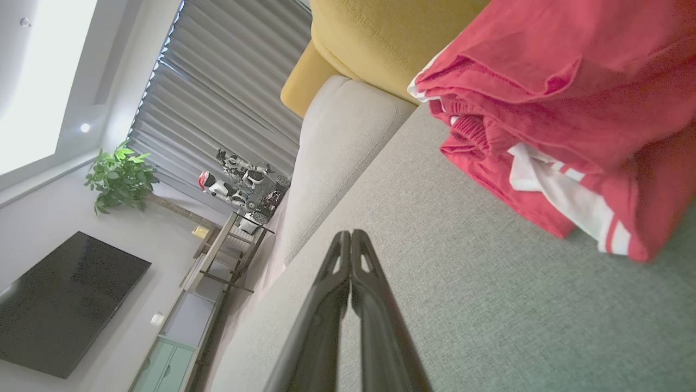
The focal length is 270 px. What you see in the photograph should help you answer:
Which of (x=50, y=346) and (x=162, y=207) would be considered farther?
(x=162, y=207)

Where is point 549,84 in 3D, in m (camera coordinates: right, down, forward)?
(0.091, -0.061, 0.118)

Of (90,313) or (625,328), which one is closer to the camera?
(625,328)

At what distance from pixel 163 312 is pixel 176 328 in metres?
0.408

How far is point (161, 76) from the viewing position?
3.208 m

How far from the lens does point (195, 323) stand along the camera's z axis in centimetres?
233.1

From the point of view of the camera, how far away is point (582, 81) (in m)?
0.102

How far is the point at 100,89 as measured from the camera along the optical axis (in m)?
2.900

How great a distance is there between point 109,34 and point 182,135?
1.268 m

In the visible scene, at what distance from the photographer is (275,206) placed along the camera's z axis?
348.4 cm

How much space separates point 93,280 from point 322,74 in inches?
109.88

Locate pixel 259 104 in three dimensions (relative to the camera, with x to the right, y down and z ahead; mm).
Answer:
(-1168, -1485, 3499)

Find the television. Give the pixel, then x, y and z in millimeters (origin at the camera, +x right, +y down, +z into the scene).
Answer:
(60, 305), at (-2260, 681, 1995)

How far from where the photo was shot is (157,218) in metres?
3.214

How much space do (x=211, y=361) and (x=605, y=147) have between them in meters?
2.803

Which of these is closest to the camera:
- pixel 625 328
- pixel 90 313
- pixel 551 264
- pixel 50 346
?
pixel 625 328

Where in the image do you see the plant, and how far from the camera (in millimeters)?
(119,176), 2886 millimeters

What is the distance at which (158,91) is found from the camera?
3.283 metres

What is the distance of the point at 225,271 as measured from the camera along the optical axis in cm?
305.2
